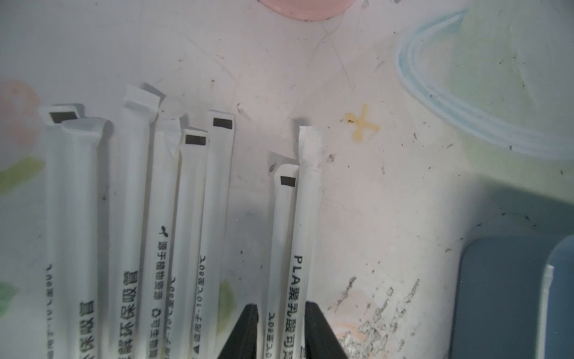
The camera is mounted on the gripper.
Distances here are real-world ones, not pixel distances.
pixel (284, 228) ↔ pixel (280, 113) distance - 0.06 m
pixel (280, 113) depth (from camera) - 0.12 m
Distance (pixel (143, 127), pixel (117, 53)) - 0.04 m
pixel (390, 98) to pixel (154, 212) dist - 0.16 m
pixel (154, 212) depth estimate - 0.11 m
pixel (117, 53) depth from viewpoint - 0.11 m
